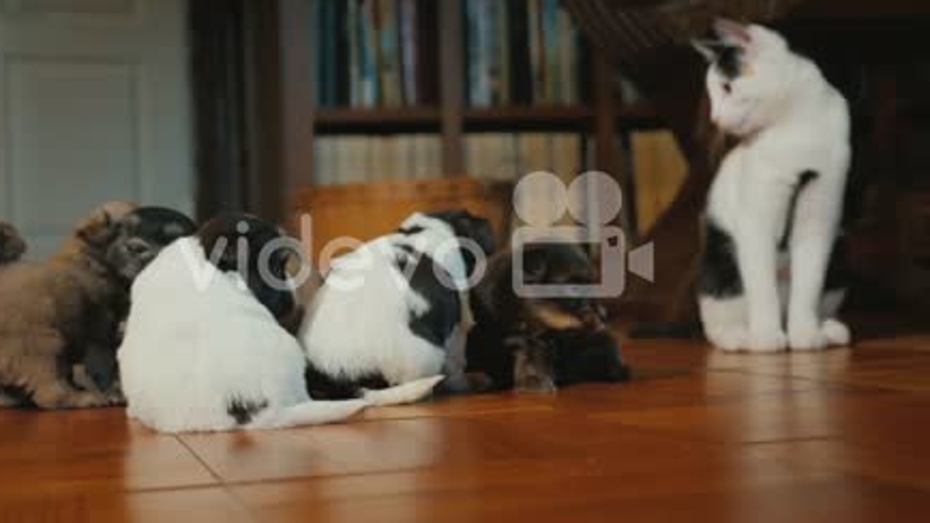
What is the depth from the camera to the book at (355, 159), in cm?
306.1
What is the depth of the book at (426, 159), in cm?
311.1
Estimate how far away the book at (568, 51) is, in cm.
324.4
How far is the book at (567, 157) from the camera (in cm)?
322.9
